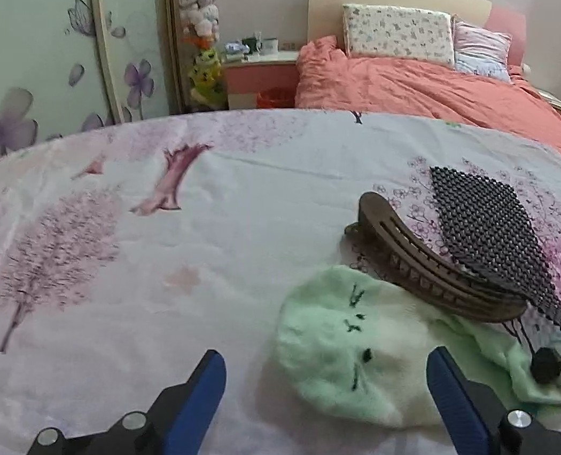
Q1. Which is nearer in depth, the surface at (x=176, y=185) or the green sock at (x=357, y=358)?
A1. green sock at (x=357, y=358)

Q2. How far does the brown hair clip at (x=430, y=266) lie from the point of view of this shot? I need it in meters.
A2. 0.145

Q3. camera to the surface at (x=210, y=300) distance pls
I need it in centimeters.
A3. 15.4

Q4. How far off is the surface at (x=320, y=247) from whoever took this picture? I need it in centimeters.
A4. 17.8

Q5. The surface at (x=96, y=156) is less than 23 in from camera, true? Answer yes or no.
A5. yes

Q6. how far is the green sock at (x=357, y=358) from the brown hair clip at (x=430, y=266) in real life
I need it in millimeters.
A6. 65

